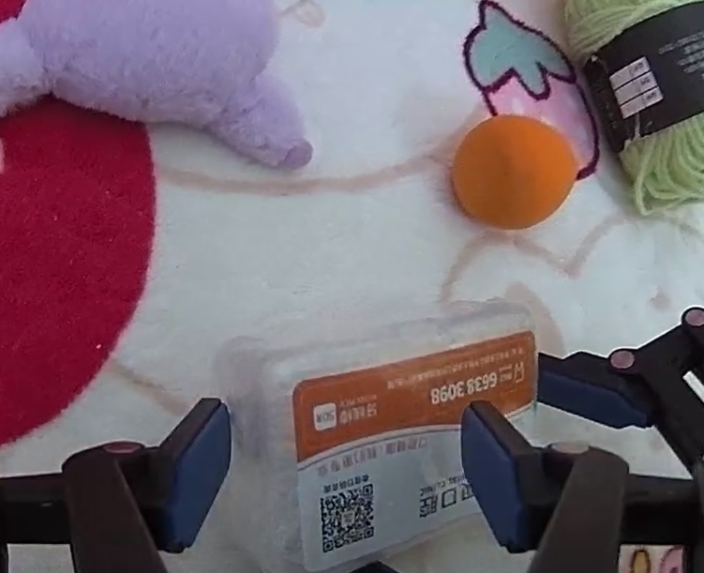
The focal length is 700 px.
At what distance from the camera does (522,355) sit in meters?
0.18

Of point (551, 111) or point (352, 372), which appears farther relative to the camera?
point (551, 111)

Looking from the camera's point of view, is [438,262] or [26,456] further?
[438,262]

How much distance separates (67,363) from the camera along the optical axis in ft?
0.57

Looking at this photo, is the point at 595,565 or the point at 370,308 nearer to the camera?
the point at 595,565

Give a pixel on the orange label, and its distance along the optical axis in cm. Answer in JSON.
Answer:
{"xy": [392, 425], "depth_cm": 15.6}

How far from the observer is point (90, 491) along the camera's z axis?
3.51 inches

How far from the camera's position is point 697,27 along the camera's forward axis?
236 mm

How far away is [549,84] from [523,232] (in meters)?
0.07

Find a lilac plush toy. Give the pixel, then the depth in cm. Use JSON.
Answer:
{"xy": [148, 21], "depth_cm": 16.9}

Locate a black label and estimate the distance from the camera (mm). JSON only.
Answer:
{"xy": [664, 59], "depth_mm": 242}

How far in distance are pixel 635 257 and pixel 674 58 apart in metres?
0.08

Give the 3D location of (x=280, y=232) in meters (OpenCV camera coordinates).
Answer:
(-0.022, -0.017, 0.211)

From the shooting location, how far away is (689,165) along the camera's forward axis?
247mm

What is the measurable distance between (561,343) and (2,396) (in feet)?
0.62

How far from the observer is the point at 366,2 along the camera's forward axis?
0.25 meters

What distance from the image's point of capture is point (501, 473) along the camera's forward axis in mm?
118

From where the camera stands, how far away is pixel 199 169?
0.670 ft

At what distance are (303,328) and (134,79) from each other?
0.09 meters

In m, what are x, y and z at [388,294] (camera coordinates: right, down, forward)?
(0.012, 0.003, 0.223)

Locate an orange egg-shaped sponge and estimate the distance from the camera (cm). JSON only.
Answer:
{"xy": [514, 171], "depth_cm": 22.1}

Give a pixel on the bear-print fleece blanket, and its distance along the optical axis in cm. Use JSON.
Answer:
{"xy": [337, 257], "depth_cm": 21.8}
